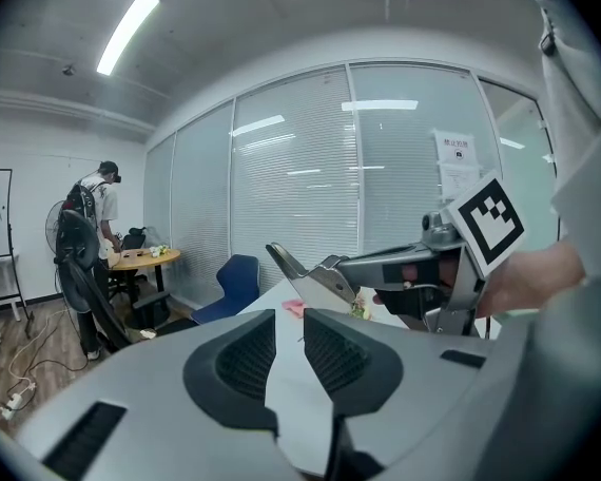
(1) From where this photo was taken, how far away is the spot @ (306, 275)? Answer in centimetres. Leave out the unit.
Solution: 17.6
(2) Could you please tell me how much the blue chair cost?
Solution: I'm sorry, but I can't tell the price of the blue chair from the photo.
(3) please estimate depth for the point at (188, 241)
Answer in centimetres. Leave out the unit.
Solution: 162.7
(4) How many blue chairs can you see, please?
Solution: One blue chair.
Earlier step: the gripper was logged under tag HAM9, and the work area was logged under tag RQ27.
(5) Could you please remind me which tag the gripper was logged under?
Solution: The gripper was logged under tag HAM9.
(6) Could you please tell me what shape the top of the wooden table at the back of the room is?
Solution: The top of the wooden table appears to be round.
